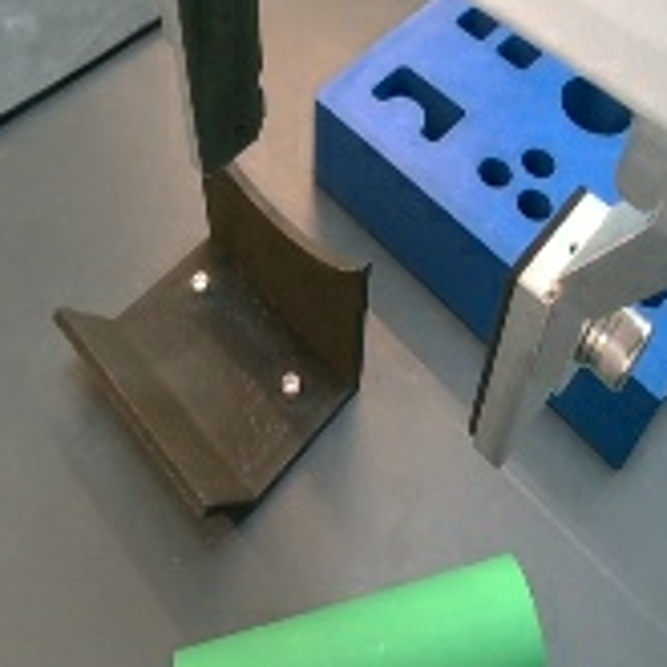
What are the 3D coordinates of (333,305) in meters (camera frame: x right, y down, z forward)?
(0.000, -0.010, 0.314)

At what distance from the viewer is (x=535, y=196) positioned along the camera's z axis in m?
0.350

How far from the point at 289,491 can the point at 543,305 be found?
0.226 m

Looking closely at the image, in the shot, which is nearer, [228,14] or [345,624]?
[228,14]

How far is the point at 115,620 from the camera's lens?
283 mm

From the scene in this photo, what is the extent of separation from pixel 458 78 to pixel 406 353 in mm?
134

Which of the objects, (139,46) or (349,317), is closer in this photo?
(349,317)

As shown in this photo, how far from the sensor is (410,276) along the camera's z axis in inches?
15.13

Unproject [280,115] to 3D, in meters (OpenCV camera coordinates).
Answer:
(-0.037, -0.115, 0.452)

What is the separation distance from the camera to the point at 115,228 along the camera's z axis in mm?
398

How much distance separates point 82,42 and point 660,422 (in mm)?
427

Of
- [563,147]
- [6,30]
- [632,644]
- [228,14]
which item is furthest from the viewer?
[6,30]

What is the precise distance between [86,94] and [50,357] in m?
0.177

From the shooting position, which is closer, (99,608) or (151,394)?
(99,608)

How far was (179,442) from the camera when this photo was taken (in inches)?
11.71

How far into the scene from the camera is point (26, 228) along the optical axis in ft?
1.301

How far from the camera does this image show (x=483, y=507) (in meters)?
0.314

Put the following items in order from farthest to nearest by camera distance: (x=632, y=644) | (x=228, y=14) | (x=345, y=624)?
(x=632, y=644) → (x=345, y=624) → (x=228, y=14)

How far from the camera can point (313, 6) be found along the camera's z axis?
0.515 meters

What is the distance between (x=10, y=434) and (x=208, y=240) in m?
0.138

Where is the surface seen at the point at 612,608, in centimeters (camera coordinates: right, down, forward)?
(13.0, 9.7, 29.1)

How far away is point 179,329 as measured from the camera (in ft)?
1.157

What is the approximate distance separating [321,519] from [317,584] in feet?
0.083
